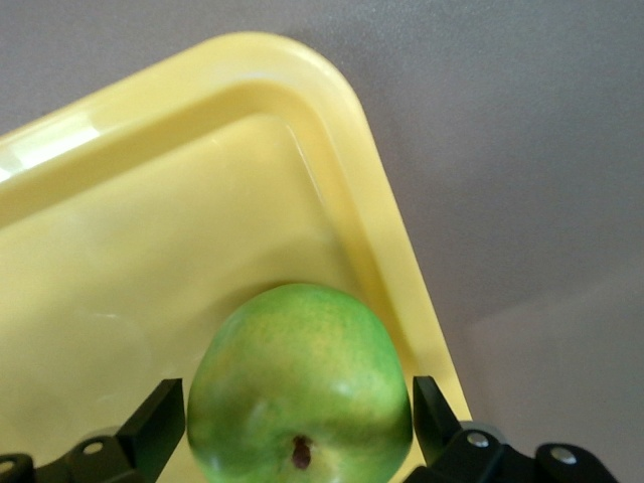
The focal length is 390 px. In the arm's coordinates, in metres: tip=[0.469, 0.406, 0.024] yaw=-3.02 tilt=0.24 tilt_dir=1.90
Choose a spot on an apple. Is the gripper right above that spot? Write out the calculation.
Apple: pixel (303, 392)
Where the gripper would land: (298, 384)
Offset right in the image ≈ 0.003 m
Offset up in the image ≈ 0.029 m (as if seen from straight overhead; perspective puts the point's pixel below the landing spot)
Image right, in the arm's axes = (cos(yaw), sin(yaw)) = (cos(-3.02), sin(-3.02)) = (-0.993, -0.121)
Image up, in the arm's axes = (-sin(yaw), cos(yaw)) = (0.121, -0.993)
Move = offset right × image right + offset up × image up = 0.003 × (-0.993, -0.121) + 0.029 × (0.121, -0.993) = (0.001, -0.029) m
New position = tip + move = (0.469, 0.406) + (0.001, -0.029) = (0.470, 0.377) m
Distance to move = √(0.001² + (-0.029)²) = 0.029 m
Lined up (within 0.02 m)? 0.029 ≥ 0.02, so no
